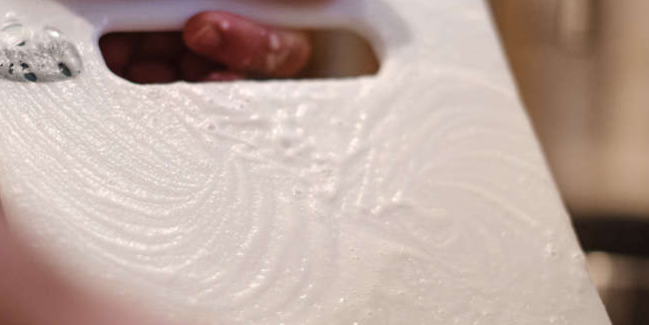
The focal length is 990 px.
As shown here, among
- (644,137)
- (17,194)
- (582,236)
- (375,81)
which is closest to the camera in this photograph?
(17,194)

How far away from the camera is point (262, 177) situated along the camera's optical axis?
0.40 meters

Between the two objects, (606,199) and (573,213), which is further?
(606,199)

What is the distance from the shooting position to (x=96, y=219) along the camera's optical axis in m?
0.37

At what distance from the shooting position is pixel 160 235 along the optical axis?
38cm

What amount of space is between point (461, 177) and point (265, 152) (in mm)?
84

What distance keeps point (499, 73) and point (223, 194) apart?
0.15 meters

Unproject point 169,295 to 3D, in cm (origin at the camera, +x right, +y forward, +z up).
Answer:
(-6, 36, -5)

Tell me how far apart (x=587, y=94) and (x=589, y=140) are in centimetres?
6

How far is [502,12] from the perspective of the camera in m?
1.53

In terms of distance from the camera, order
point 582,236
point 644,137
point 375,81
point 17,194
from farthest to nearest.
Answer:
point 644,137, point 582,236, point 375,81, point 17,194

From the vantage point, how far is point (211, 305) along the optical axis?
36 cm

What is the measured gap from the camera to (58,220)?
36 centimetres

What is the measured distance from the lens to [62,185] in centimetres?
37

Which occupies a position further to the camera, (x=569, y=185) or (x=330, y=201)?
(x=569, y=185)

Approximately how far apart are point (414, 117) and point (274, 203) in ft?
0.27

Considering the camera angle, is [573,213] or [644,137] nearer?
[573,213]

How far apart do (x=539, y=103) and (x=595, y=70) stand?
0.14m

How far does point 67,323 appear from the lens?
0.93 feet

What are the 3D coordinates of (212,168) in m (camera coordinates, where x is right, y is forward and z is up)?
(-0.05, 0.40, 0.00)

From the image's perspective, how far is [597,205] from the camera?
1103 mm

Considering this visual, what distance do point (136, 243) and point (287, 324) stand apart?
0.06 m

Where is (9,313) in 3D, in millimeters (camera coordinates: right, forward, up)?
(-87, 272, -42)
